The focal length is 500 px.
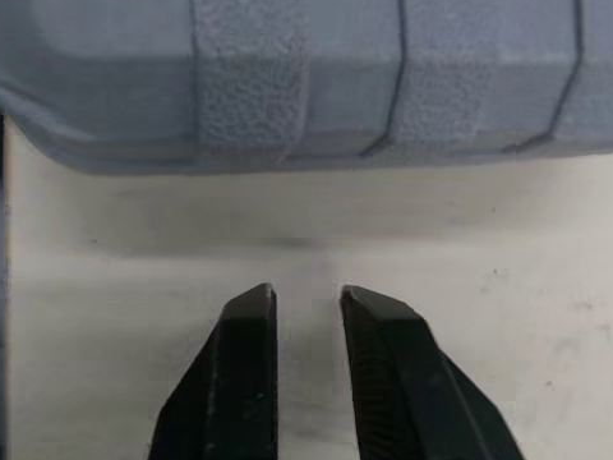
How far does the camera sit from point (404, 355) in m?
0.069

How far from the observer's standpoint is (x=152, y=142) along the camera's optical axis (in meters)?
0.067

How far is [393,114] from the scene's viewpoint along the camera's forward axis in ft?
0.233

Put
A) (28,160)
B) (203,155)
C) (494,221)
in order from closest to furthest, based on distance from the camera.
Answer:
(203,155)
(28,160)
(494,221)

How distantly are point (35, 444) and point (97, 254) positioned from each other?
0.041 metres

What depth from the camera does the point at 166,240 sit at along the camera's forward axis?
9.9cm

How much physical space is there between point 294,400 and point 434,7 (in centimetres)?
7.7

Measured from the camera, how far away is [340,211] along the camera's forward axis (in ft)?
0.347

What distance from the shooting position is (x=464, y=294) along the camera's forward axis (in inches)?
4.58

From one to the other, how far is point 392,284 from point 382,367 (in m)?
0.041

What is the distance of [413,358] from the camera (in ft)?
0.224

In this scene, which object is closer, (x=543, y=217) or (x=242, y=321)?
(x=242, y=321)

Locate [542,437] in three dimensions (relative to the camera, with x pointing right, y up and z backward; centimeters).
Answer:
(5.8, -5.2, -12.4)

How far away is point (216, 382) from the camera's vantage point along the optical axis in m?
0.064

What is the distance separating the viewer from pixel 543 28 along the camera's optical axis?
0.236ft

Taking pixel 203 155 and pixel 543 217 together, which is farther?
pixel 543 217

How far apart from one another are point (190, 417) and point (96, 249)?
0.153 ft

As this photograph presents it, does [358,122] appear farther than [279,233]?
No

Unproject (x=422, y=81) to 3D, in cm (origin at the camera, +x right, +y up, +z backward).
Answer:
(1.5, 1.9, -6.8)

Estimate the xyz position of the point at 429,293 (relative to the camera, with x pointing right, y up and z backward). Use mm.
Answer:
(28, -14, -114)

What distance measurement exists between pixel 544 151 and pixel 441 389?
0.047 meters

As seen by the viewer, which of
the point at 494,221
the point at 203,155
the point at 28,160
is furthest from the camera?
the point at 494,221
